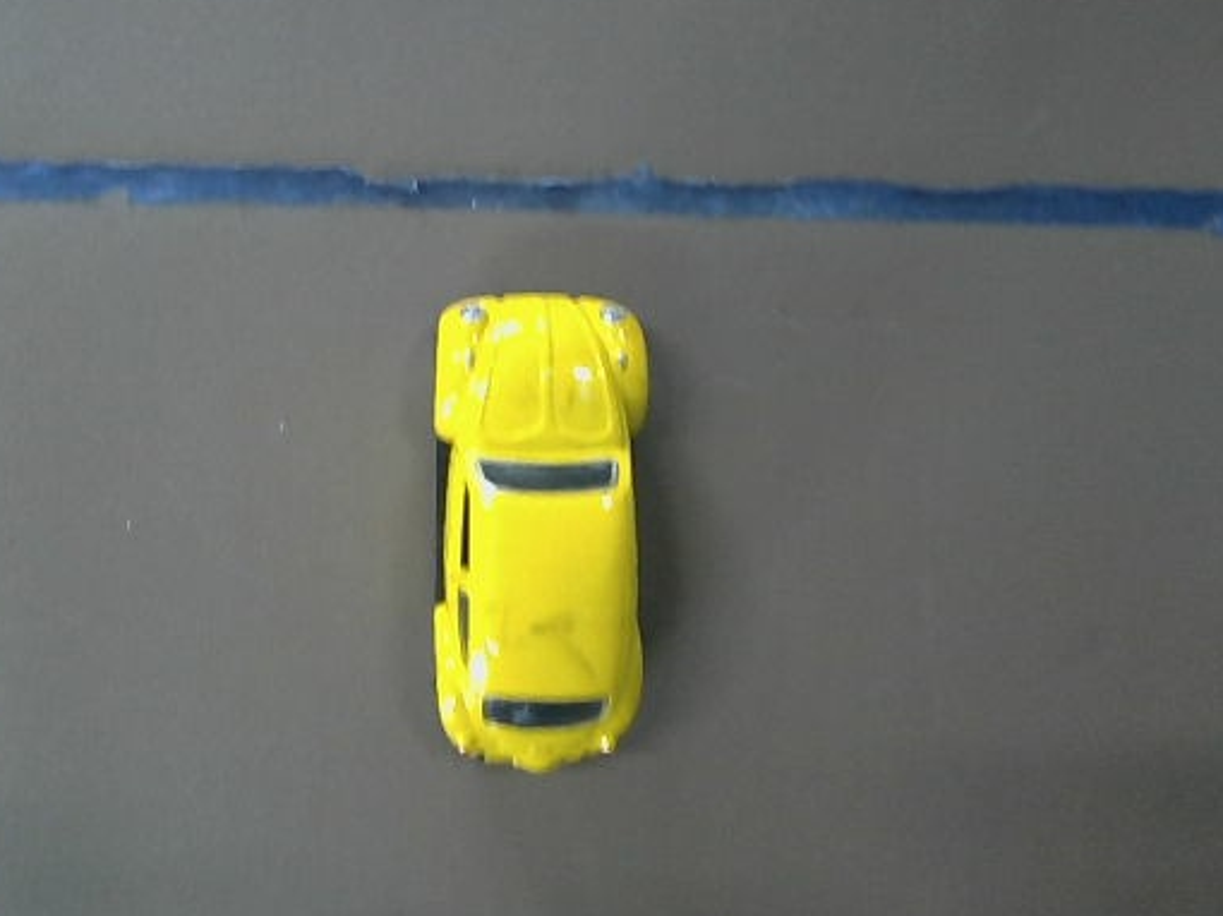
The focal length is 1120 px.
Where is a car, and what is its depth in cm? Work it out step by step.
Position in the image: (538, 372)
Endpoints: (540, 293), (540, 770)
Size in the image = 770 − 293 = 477 px
Actual size ≈ 10.5 cm
Depth = focal length × actual size / size in the image = 1120 × 10.5 / 477 = 24.7 cm
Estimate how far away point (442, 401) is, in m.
0.251
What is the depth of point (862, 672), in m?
0.275
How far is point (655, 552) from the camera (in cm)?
27.1
